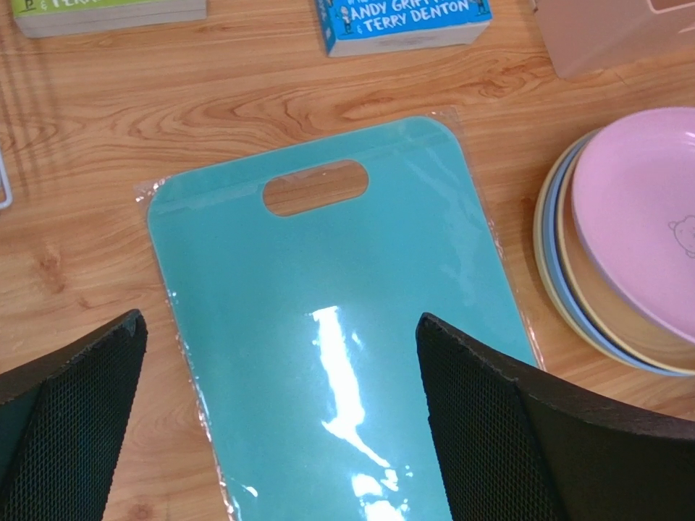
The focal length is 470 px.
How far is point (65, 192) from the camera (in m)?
0.322
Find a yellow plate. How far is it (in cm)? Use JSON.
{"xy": [663, 349], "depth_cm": 32.9}
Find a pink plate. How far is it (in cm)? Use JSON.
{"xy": [656, 174], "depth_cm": 34.6}
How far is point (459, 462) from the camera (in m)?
0.111
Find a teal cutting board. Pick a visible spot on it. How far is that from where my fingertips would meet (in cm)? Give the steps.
Where the fingertips would meet: at (280, 324), depth ≈ 14.9 cm
Teal cutting board: at (302, 290), depth ≈ 34.2 cm
Ahead = object depth - fingertip depth = 34.2 - 14.9 = 19.3 cm
Right of the fingertips ≈ 1.6 cm
Down from the fingertips ≈ 0.0 cm
Total distance = √(ahead² + right² + down²) = √(19.3² + 1.6² + 0.0²) = 19.4 cm
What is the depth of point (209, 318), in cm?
32.8
